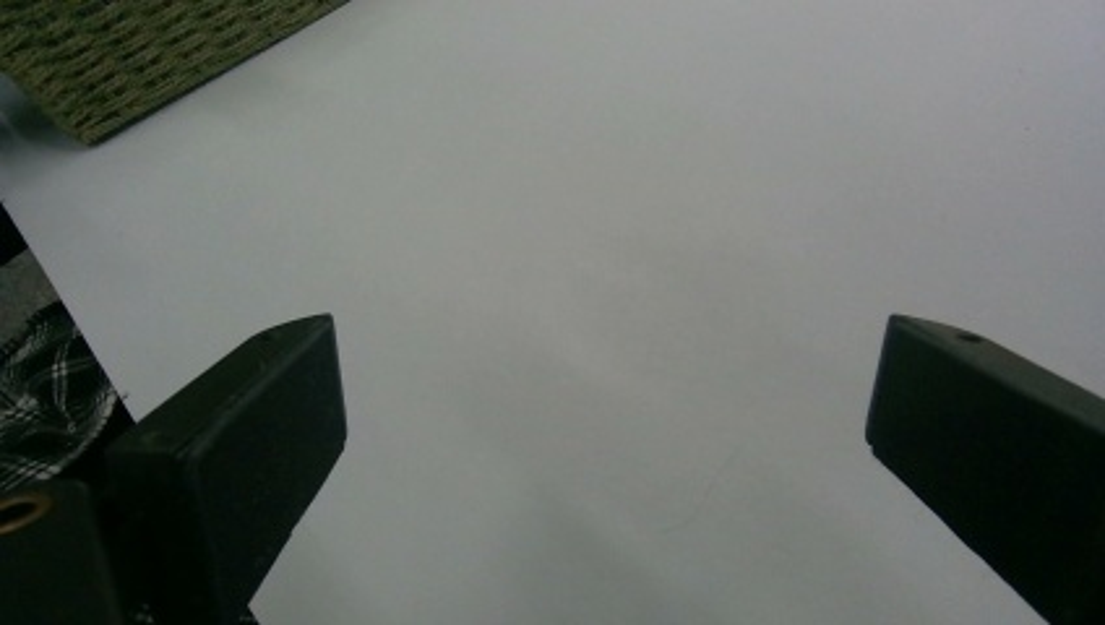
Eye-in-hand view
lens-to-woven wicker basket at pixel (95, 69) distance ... 0.34 meters
